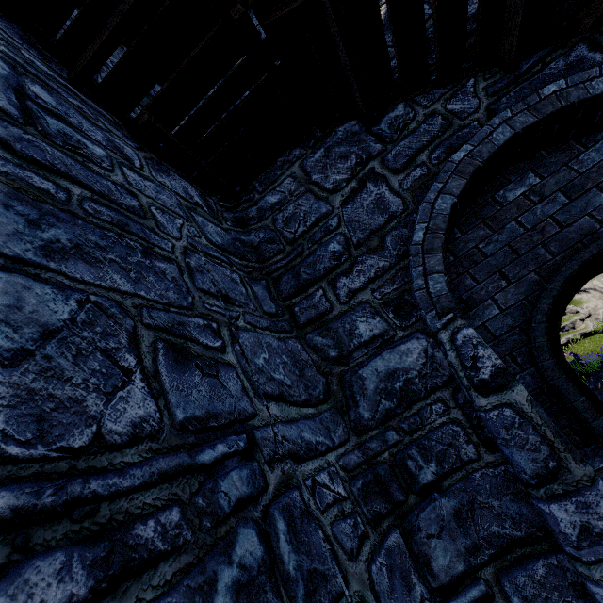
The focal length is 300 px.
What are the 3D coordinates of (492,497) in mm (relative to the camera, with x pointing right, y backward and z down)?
(1577, -2492, 1624)

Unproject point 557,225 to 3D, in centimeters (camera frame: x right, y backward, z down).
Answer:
(265, -313, -79)

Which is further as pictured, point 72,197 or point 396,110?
point 396,110

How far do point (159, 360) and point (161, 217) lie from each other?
156 cm

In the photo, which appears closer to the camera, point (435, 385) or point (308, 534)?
point (308, 534)

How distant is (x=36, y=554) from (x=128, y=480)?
0.32 meters

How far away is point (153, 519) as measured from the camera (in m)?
1.14

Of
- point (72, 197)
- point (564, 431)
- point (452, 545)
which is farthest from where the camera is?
point (564, 431)

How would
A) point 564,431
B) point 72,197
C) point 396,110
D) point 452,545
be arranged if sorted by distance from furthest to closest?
point 396,110, point 564,431, point 452,545, point 72,197

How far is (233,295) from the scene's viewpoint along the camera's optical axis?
2912 millimetres

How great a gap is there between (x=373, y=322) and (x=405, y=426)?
1.05 m

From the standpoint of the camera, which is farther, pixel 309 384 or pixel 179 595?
pixel 309 384

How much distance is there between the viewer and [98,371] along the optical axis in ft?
4.33

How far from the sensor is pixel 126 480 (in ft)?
3.76

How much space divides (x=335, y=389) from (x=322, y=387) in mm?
150

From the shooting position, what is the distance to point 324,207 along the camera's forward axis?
12.6 feet

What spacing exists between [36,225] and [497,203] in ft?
13.4

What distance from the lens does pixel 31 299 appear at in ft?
4.17

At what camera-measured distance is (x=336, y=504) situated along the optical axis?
7.20ft

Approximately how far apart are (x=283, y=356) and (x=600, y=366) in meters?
16.5

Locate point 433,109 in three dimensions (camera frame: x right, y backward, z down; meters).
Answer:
(1.53, -3.48, -2.21)

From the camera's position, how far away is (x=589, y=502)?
2072 mm

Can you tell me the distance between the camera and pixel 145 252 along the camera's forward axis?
2.16m
